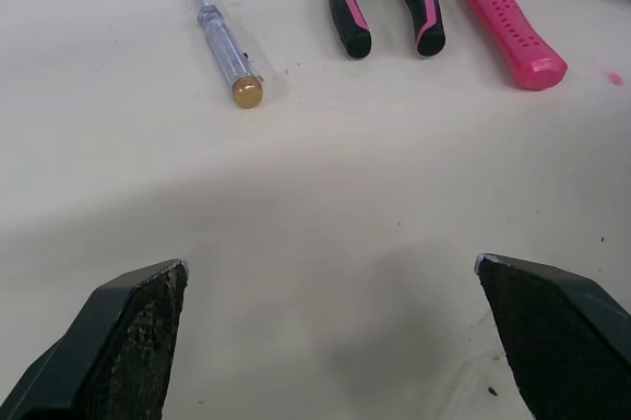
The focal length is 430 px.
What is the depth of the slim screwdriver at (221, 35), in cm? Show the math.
Real size ≈ 1.2 cm
Endpoints: (207, 43), (231, 31)
Apparent size = √((231 − 207)² + (43 − 31)²) = 27 px
Depth = focal length × real size / apparent size = 430 × 1.2 / 27 = 19.1 cm
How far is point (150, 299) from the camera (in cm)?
7.9
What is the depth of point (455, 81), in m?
0.194
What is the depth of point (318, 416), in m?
0.120
